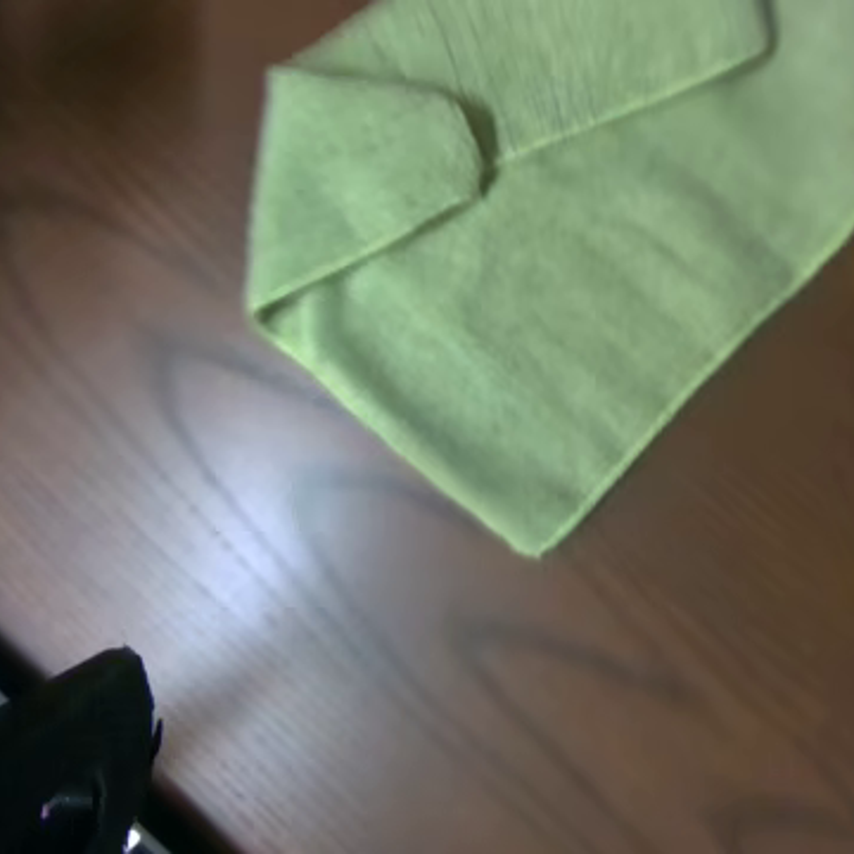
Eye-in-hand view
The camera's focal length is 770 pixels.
Starting from the centre of the picture, which direction leads toward the light green cloth at (575,174), right or left? right
Moving sideways, through which edge could the light green cloth at (575,174) leave the frame after the shorter trip: right or left? right
